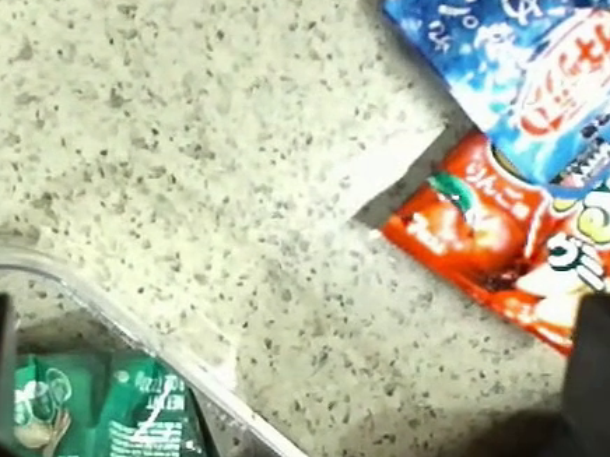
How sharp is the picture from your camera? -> Somewhat soft and grainy
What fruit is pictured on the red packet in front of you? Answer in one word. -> Apple
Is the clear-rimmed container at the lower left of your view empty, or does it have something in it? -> It has something in it
Depth to the counter seen at x=72, y=80, please. I need it in mm. -> 380 mm
